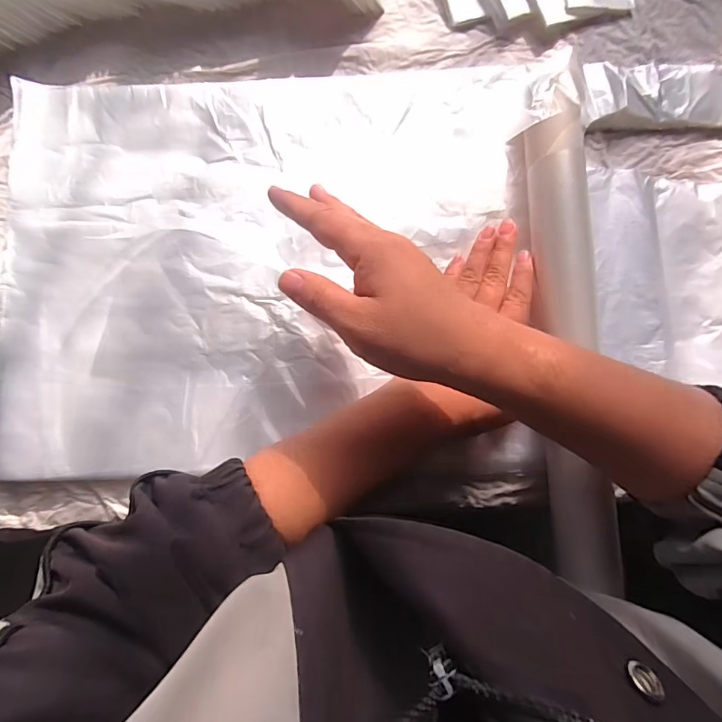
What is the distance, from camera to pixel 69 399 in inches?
12.73

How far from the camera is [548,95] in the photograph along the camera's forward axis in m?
0.306

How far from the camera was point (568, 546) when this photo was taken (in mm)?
302

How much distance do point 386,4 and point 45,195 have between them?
32.4 cm

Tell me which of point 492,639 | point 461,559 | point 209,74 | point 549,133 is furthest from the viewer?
point 209,74

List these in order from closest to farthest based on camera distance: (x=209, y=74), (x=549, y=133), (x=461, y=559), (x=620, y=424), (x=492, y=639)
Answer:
(x=492, y=639), (x=461, y=559), (x=620, y=424), (x=549, y=133), (x=209, y=74)

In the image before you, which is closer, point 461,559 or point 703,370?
point 461,559

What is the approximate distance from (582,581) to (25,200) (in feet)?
1.577

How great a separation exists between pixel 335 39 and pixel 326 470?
34.9 centimetres

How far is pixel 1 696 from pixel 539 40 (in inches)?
20.04

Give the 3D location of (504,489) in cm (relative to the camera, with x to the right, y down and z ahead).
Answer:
(10.3, 9.1, 33.5)

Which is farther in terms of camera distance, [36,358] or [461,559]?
[36,358]

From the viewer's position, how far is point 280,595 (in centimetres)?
20.9

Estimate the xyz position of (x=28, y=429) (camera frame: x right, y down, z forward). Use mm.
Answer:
(-239, 48, 318)

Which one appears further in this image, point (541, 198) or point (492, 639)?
point (541, 198)

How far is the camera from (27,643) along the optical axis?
0.592 feet

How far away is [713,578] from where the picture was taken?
0.727 ft

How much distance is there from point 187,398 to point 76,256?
13.9 cm

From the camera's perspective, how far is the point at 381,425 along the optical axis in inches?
11.15

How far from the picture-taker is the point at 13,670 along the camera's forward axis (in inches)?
6.63

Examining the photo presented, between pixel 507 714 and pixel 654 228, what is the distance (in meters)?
0.338

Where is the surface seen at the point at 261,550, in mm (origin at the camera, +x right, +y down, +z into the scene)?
(-53, 98, 241)

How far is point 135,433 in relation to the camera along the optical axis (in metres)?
0.323
